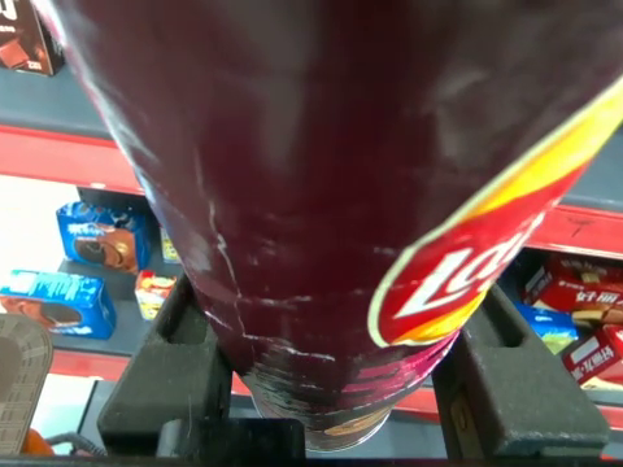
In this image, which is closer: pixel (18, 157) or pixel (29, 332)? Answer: Pixel (29, 332).
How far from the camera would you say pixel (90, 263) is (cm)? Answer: 67.5 centimeters.
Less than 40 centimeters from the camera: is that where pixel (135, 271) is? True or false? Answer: False.
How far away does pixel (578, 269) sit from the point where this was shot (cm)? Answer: 72.9 centimeters.
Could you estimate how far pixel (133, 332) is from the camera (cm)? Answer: 63.0 centimeters.
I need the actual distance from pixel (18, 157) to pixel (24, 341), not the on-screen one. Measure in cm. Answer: 15.0 centimeters.
